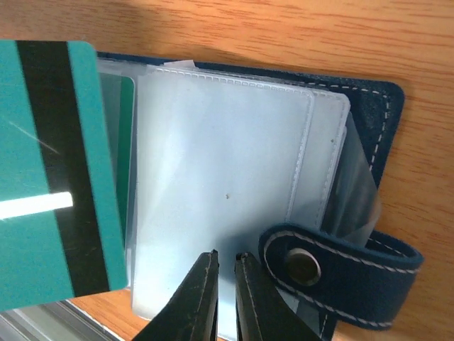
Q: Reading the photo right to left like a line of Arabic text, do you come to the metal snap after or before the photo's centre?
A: before
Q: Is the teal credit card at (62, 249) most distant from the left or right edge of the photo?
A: right
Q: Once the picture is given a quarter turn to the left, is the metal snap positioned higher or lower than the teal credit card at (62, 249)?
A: higher
